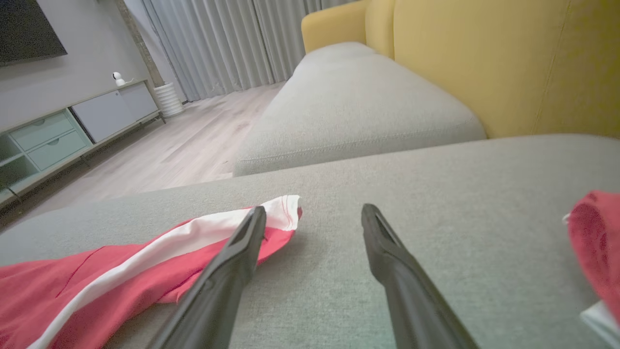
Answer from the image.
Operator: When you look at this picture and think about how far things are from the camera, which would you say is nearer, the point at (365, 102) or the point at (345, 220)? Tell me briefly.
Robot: The point at (345, 220), it seems.
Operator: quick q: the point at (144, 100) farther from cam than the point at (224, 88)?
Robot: no
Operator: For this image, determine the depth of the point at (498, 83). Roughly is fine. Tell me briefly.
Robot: Depth: 17 inches.
